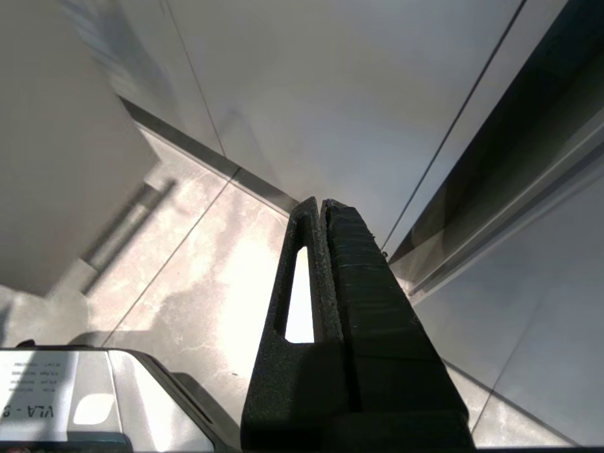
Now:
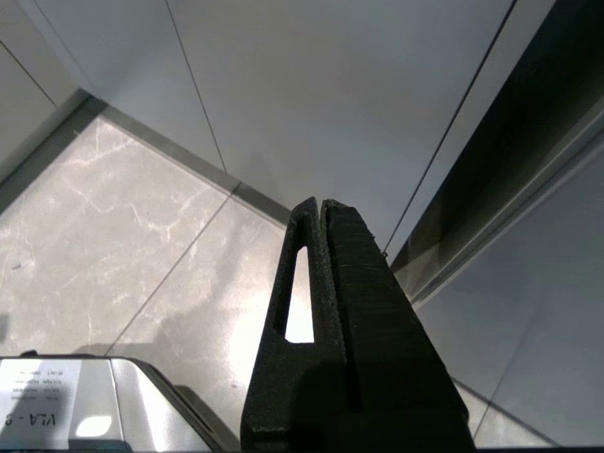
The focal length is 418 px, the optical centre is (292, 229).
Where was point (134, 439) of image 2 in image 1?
[133, 432]
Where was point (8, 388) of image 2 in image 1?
[5, 379]
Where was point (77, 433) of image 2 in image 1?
[75, 425]
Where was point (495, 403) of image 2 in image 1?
[497, 392]
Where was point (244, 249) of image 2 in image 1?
[244, 235]
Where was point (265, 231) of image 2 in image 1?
[265, 217]
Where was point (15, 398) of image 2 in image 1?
[12, 390]
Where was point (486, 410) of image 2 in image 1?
[488, 398]
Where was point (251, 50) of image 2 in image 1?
[249, 31]
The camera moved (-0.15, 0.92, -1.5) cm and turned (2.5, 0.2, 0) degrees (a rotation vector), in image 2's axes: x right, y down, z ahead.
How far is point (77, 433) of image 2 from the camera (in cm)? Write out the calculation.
Same point in image 1: (75, 425)
Lens distortion: small
Corrected for the turn = (75, 425) rotated by (-2.5, -0.2, 0) degrees = (68, 448)
Shift in y = 448 - 433 = 15 px
Pixels from centre = 448 - 229 = 219 px
Depth = (focal length * move down - pixels from centre * move ahead) / shift = (418 * 0.92 - 219 * (-1.5)) / 15 = (384.56 - (-328.5)) / 15 = 713.06 / 15 = 47.5 cm
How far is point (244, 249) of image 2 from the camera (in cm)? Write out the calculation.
Same point in image 1: (244, 235)
Lens distortion: small
Corrected for the turn = (244, 235) rotated by (-2.5, -0.2, 0) degrees = (242, 253)
Shift in y = 253 - 249 = 4 px, too small to triangulate
Depth by eye ≈ 82.1 cm
